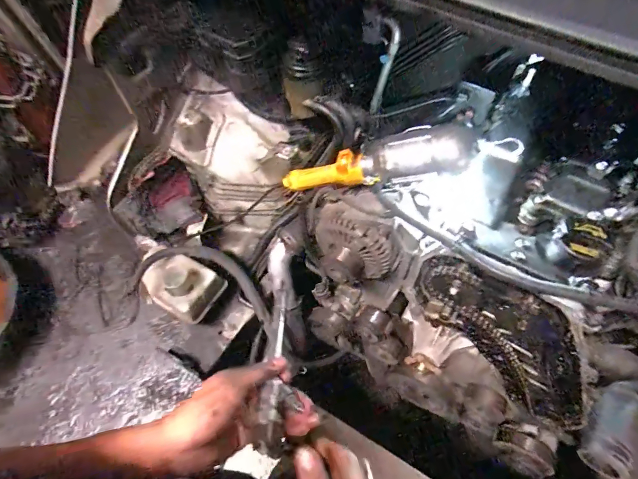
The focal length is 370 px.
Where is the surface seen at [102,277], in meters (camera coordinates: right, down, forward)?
(-0.852, 0.152, 1.560)

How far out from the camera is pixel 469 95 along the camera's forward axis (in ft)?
2.267

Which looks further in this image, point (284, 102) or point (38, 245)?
point (38, 245)

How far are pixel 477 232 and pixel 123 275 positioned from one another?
1.472m

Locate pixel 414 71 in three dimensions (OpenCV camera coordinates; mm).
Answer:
(205, -359, 783)

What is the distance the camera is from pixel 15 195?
1498mm

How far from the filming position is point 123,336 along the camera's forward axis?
1481 mm

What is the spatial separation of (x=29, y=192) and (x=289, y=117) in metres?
1.221

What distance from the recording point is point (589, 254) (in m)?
0.425

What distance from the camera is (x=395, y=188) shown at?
544mm

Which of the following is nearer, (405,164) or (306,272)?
(405,164)

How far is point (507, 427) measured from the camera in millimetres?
727

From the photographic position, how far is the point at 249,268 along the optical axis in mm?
948

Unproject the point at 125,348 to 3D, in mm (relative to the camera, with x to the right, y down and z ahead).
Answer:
(-713, 406, 1457)

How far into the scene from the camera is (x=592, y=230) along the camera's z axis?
420 mm

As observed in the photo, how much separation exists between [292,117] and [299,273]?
13.81 inches

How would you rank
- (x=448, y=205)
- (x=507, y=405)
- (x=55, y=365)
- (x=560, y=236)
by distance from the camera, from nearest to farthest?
1. (x=560, y=236)
2. (x=448, y=205)
3. (x=507, y=405)
4. (x=55, y=365)

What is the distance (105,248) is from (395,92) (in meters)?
1.336

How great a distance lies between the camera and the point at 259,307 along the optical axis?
0.933m

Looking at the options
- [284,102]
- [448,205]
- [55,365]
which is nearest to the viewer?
[448,205]

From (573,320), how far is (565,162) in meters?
0.300

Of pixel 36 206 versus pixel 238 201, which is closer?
pixel 238 201

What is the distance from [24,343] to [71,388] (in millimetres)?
279
